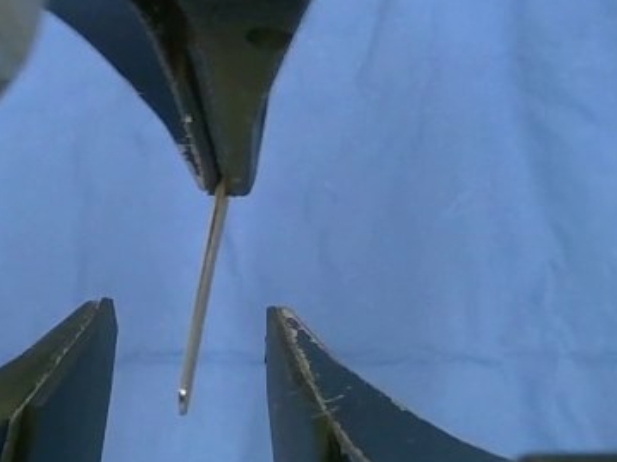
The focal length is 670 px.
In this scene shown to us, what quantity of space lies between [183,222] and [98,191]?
5.0cm

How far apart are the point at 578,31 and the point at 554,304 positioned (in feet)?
0.54

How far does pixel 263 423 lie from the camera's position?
1.047ft

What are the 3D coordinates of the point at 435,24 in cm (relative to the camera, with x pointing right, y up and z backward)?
(7.3, 12.0, -39.6)

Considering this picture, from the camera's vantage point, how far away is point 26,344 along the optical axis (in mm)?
326

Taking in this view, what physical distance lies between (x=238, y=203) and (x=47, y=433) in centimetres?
27.6

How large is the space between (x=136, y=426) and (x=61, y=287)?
0.268 ft

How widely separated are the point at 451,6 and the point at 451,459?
0.37m

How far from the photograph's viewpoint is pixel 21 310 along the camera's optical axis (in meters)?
0.33

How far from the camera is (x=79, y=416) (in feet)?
0.34

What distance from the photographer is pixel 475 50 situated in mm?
391

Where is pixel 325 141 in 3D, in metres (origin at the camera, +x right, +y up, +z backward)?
(0.009, 0.049, -0.369)

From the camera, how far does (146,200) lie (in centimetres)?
35.4

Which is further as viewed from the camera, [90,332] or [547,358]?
[547,358]

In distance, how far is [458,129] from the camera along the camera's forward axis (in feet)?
1.23

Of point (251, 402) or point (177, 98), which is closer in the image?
point (177, 98)

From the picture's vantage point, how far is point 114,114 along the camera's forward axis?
0.37 meters

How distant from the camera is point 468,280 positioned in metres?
0.35

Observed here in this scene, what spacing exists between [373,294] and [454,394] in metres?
0.06

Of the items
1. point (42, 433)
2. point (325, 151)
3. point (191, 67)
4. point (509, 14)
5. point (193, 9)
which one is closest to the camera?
point (42, 433)

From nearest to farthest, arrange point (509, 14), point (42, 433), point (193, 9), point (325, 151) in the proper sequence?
point (42, 433) → point (193, 9) → point (325, 151) → point (509, 14)

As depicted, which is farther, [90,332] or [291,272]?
[291,272]

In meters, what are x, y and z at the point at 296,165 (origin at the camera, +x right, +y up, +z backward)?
(-0.007, 0.035, -0.364)
